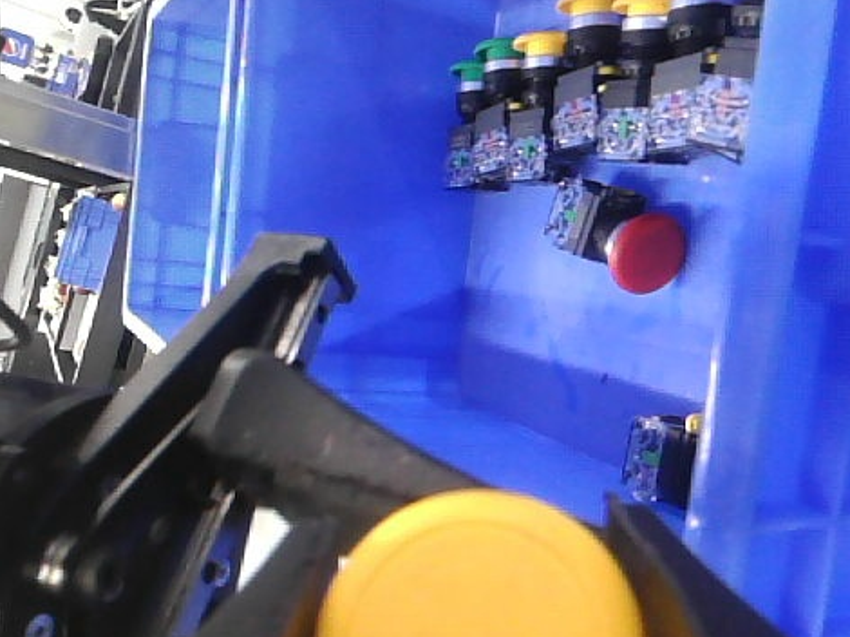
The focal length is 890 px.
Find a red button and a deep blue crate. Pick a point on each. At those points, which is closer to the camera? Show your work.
Red button: pixel (648, 247), depth ≈ 40.7 cm
Deep blue crate: pixel (829, 319), depth ≈ 16.5 cm
Compare the depths: 16.5 < 40.7
Closer: deep blue crate
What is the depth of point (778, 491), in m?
0.167
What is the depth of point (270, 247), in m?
0.195
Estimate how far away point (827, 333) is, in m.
0.166
